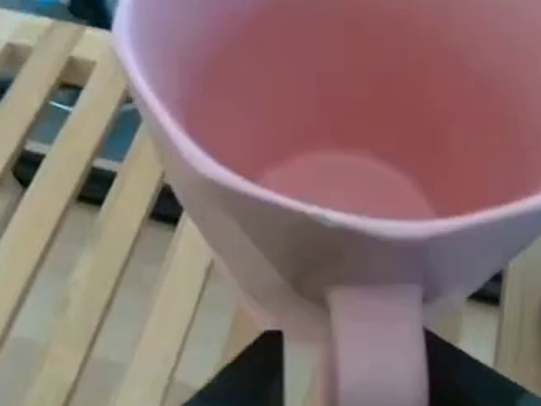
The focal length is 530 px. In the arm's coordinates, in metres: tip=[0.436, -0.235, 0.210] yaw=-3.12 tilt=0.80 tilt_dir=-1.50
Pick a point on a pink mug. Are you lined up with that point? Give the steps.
Pink mug: at (388, 99)
Going straight down, the gripper lands at: (341, 355)
Offset right in the picture ≈ 0.014 m
Offset up in the picture ≈ 0.066 m
Picture right, in the arm's axes = (cos(yaw), sin(yaw)) = (cos(-3.12), sin(-3.12)) = (-1.000, -0.022)
Picture up, in the arm's axes = (-sin(yaw), cos(yaw)) = (0.022, -1.000)
Move = offset right × picture right + offset up × picture up = 0.014 × (-1.000, -0.022) + 0.066 × (0.022, -1.000) = (-0.013, -0.066) m
New position = tip + move = (0.436, -0.235) + (-0.013, -0.066) = (0.423, -0.301) m
Length of the move = √((-0.013)² + (-0.066)²) = 0.067 m
Lined up (within 0.02 m)? 0.067 ≥ 0.02, so no
